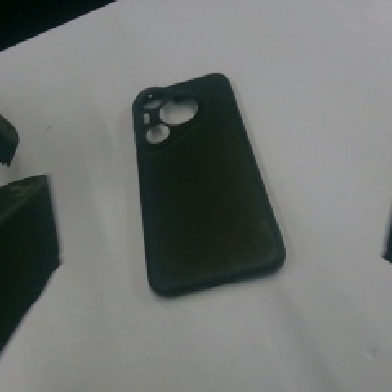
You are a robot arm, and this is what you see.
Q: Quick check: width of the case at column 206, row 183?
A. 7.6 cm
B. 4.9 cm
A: A.
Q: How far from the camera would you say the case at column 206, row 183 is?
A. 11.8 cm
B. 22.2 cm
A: B.
